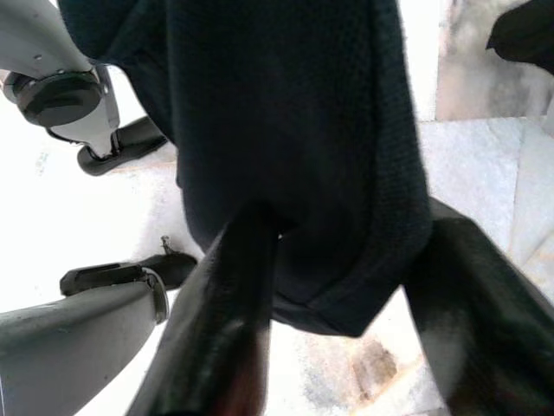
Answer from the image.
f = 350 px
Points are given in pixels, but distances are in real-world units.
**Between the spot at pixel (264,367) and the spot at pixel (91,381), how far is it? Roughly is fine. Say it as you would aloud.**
nine inches

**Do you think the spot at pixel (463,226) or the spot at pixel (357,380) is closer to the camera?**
the spot at pixel (463,226)

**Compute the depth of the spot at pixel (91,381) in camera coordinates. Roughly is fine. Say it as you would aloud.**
nine inches

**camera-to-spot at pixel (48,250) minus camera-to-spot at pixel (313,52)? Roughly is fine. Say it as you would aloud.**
twenty-four inches

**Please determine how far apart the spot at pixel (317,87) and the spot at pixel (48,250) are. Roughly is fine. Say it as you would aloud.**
thirty inches

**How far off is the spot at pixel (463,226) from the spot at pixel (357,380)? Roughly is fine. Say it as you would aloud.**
thirty inches

